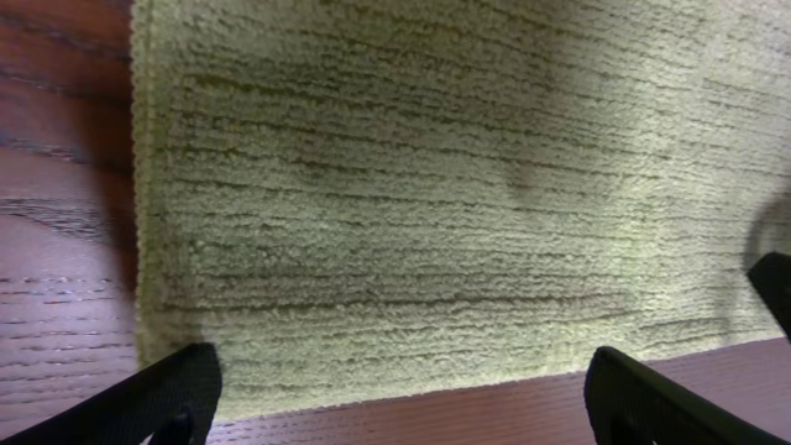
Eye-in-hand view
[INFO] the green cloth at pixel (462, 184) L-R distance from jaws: right by 20 mm
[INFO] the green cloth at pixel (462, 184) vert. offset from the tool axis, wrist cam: up by 28 mm
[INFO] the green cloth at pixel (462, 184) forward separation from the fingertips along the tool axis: 45 mm
